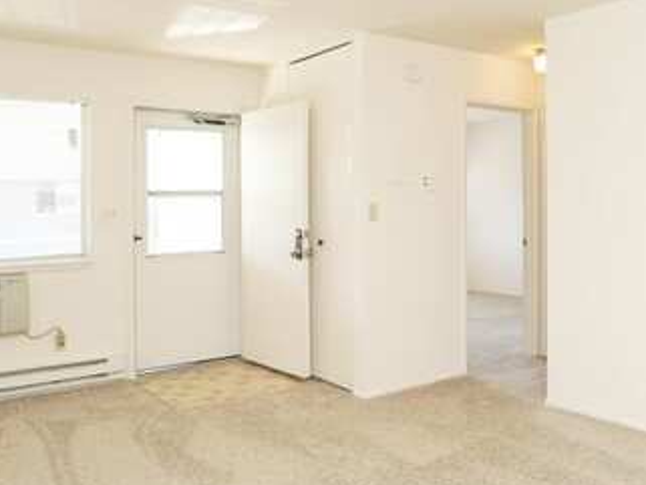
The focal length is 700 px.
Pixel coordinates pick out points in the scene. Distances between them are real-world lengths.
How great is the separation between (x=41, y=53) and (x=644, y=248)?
4082mm

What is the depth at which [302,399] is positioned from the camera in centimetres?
458

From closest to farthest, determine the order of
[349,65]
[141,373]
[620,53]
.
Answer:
1. [620,53]
2. [349,65]
3. [141,373]

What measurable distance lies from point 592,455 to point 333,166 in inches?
98.7

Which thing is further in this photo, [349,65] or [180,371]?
[180,371]

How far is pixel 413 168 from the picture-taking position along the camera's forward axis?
4723 millimetres

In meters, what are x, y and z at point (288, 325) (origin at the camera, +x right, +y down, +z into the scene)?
(-0.23, 0.59, 5.14)

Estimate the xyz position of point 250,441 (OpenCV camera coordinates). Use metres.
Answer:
(-0.37, 1.05, 3.82)

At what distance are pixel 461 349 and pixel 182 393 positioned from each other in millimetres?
1938

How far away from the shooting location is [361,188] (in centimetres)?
455

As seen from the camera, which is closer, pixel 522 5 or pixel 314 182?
pixel 522 5

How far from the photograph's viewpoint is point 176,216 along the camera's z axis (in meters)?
5.64

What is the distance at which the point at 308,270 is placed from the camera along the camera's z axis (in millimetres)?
4965

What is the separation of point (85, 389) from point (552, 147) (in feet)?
11.5

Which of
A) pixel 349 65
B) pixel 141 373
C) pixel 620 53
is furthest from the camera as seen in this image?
pixel 141 373

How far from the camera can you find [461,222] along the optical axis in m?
4.95

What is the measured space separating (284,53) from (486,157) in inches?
200

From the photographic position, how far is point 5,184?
5004mm

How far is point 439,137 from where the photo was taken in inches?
190

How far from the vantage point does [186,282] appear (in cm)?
565

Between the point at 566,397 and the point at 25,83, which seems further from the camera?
the point at 25,83

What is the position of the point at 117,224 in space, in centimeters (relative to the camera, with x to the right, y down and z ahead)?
(-146, -14, 531)

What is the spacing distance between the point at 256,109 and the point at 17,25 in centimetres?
182
